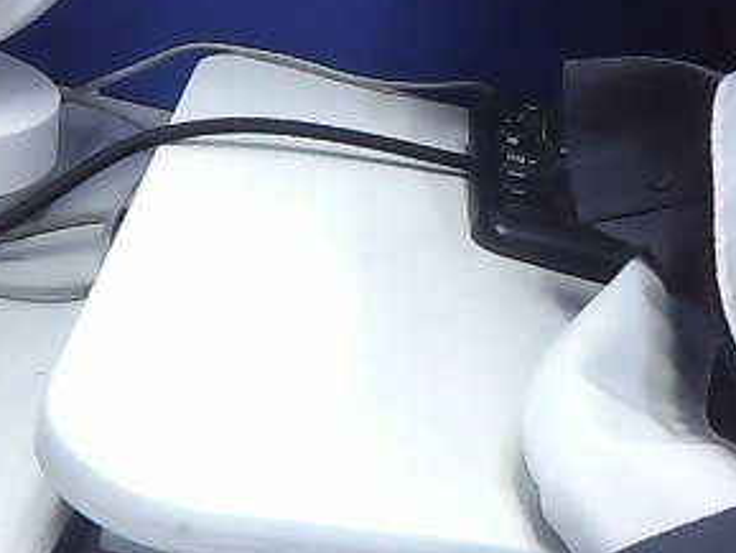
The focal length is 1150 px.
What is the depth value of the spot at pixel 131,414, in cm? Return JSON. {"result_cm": 32.6}
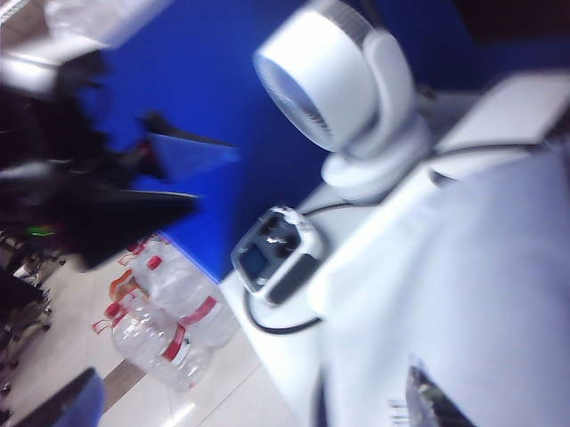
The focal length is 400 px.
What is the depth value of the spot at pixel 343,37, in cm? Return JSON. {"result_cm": 58.0}
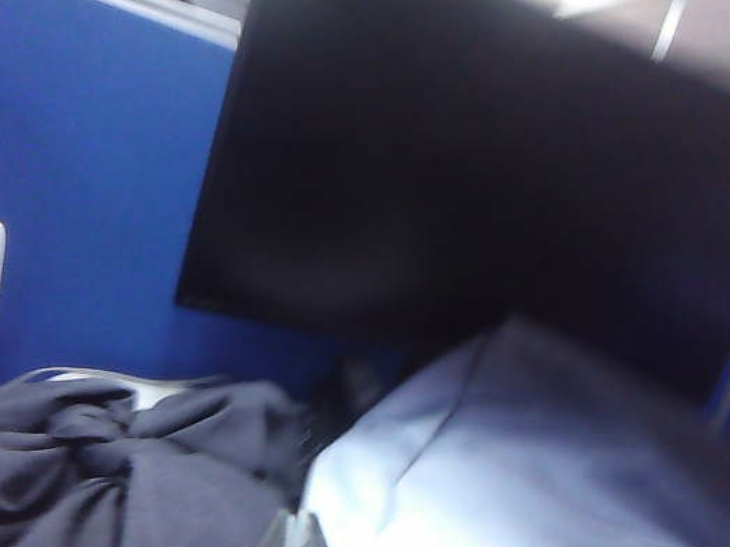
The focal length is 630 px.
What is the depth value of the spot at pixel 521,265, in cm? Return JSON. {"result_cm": 62.9}
